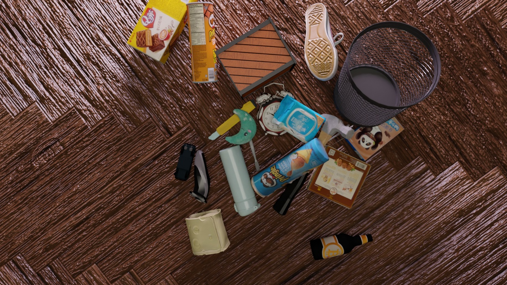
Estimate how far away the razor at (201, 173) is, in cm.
108.6
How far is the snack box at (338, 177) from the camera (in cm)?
108.6
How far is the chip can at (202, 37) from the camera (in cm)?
103.5
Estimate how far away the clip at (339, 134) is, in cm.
107.5
